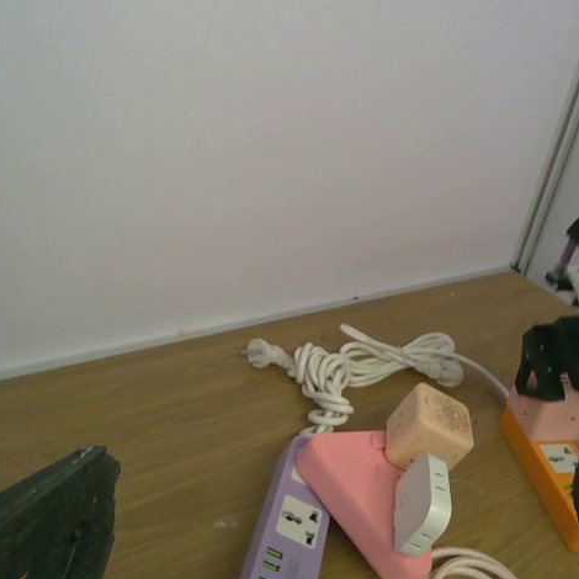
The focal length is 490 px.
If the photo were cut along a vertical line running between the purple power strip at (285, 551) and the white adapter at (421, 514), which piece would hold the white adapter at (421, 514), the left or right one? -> right
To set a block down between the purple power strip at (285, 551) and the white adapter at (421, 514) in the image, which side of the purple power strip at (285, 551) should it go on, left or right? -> right
